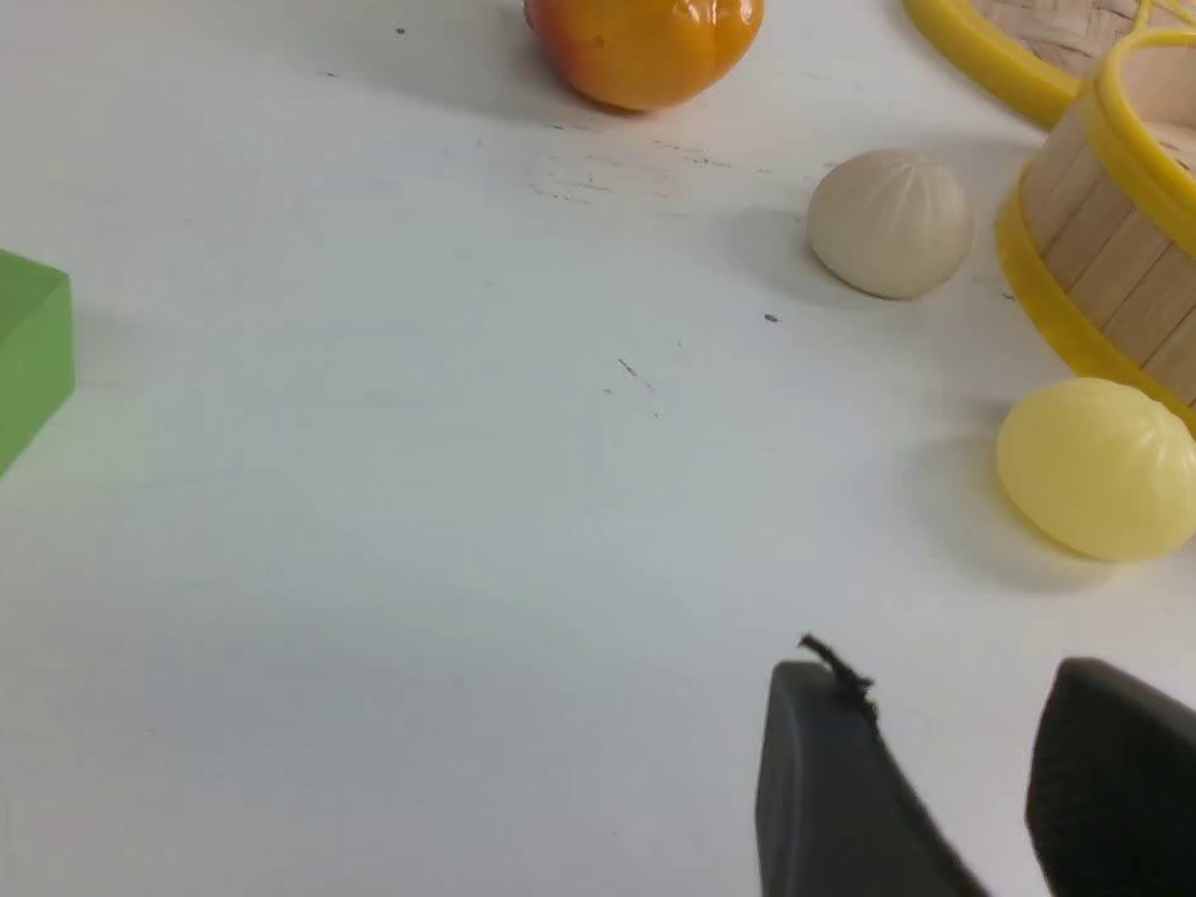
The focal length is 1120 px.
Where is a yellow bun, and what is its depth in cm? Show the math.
Location: (1103, 469)
Endpoints: (1056, 545), (1148, 398)
Span in the image = sqrt((1148 - 1056)^2 + (545 - 398)^2) = 173 px
Real span ≈ 4.4 cm
Depth = focal length * real span / span in the image = 1120 * 4.4 / 173 = 28.5 cm
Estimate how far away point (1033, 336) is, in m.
0.381
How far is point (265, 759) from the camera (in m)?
0.211
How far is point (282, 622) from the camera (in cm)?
23.2
